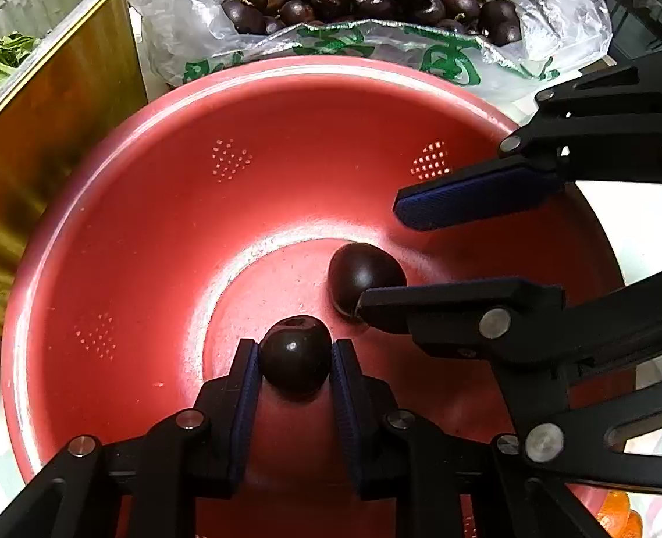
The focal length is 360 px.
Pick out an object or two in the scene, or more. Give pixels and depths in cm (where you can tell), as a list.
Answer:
- orange fruit (621, 524)
- red colander bowl (142, 248): 11.0 cm
- gold foil tub (32, 166): 7.4 cm
- dark cherry (295, 362): 10.8 cm

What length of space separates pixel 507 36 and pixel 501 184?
0.500 ft

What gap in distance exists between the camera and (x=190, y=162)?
0.373 feet

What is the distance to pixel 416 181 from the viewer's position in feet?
0.458

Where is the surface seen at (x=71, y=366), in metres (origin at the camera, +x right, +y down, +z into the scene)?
(-0.074, 0.029, 0.081)

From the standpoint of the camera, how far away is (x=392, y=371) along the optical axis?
13.3cm

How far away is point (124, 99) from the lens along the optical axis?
0.112 meters

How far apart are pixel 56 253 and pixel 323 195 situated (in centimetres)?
10.3

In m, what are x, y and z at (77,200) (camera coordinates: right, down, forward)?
(-0.076, -0.021, 0.087)

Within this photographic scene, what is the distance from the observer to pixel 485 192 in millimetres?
103

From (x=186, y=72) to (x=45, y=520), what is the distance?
0.144 metres

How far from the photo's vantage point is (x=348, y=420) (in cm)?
8.3

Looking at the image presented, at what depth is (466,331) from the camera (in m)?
0.079

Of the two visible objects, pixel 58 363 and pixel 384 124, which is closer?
pixel 58 363

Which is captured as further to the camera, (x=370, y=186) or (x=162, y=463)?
(x=370, y=186)

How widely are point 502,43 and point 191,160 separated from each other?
0.197m

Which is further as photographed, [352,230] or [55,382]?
[352,230]

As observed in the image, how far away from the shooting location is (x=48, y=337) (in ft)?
0.248
